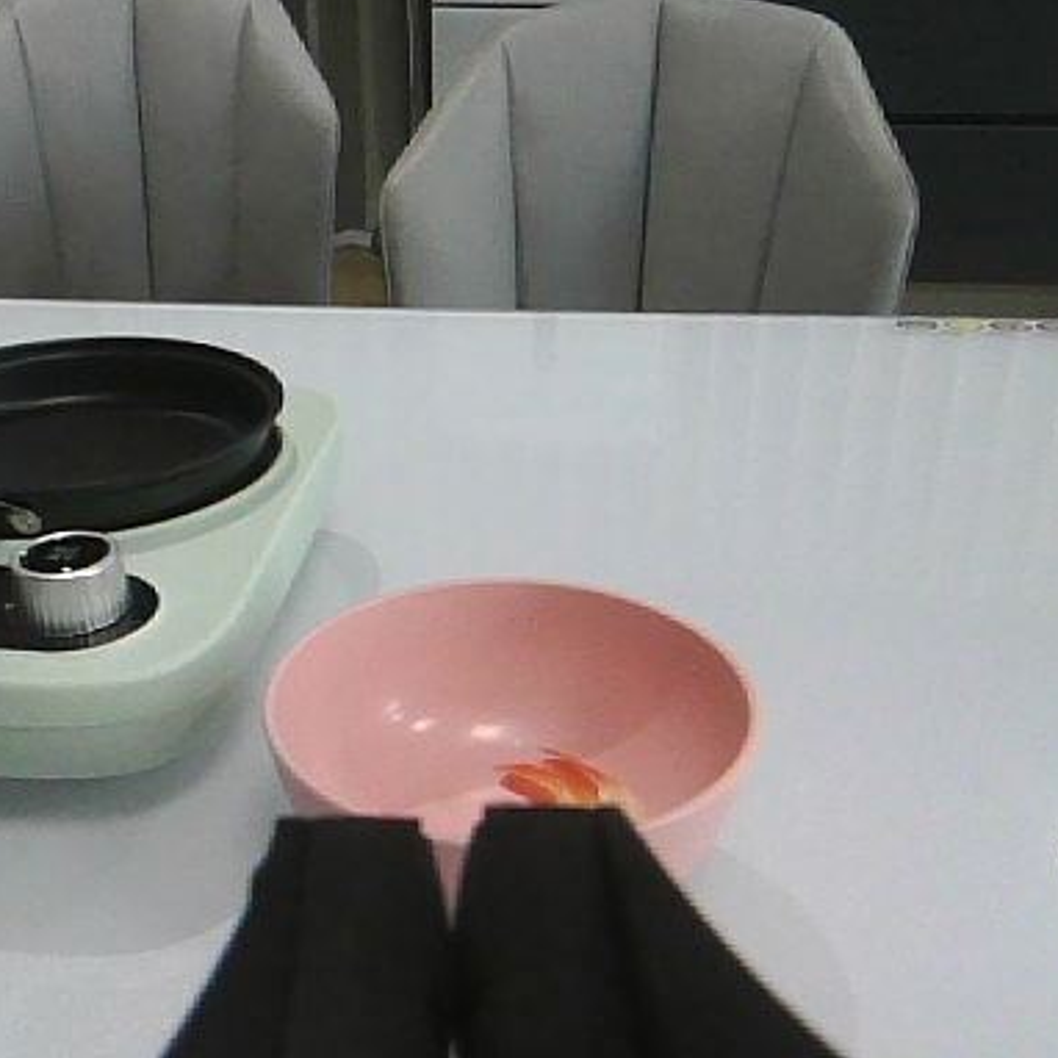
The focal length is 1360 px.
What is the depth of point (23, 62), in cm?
167.3
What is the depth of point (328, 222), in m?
1.695
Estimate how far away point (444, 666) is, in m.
0.423
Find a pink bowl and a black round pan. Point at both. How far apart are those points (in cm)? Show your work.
Pink bowl: pixel (430, 685), depth ≈ 42.1 cm
Black round pan: pixel (78, 433), depth ≈ 55.7 cm
Offset across the image ≈ 16.8 cm
Depth offset = 55.7 - 42.1 = 13.6 cm
Straight-line distance = sqrt(offset across the image^2 + depth offset^2) = sqrt(16.8^2 + 13.6^2) = 21.6 cm
